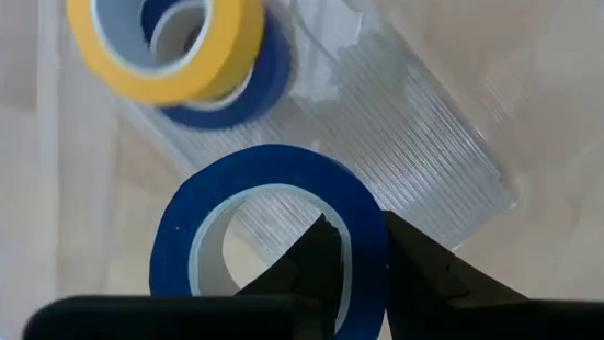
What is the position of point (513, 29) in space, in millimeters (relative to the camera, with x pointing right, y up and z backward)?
(94, 63, -150)

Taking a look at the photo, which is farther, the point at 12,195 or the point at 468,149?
the point at 12,195

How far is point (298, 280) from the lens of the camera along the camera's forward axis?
0.06 meters

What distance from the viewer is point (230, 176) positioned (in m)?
0.10

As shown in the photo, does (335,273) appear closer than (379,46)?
Yes

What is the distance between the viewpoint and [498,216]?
0.17m

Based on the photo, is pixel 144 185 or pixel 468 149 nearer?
pixel 468 149

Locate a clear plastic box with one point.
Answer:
[430,128]

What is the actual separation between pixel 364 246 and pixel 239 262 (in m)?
0.13

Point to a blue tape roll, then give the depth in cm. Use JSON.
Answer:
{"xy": [190, 239], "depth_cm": 9.7}

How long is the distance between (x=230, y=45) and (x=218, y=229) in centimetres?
6.0

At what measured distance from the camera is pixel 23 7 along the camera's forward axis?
0.598 feet

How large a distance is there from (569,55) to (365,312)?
148mm

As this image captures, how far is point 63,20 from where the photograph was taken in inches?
7.12

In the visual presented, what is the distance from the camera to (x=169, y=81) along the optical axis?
0.406 feet

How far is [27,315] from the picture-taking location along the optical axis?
0.23 meters

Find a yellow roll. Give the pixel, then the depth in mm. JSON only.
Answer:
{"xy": [157, 23], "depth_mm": 144}

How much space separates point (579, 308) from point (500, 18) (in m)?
0.15

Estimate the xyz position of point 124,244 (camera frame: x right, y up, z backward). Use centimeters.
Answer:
(-10.1, -4.2, -20.9)

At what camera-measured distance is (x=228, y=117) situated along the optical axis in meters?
0.15
